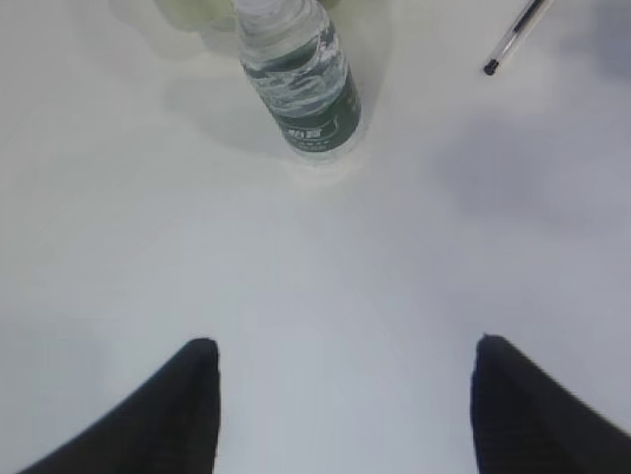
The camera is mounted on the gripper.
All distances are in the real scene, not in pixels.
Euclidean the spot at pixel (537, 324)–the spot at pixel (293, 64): 22.1 centimeters
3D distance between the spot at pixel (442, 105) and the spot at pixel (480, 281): 13.3 centimeters
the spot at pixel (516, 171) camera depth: 39.7 centimeters
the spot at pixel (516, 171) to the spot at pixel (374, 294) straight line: 12.9 centimeters
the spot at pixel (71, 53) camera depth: 50.6 centimeters
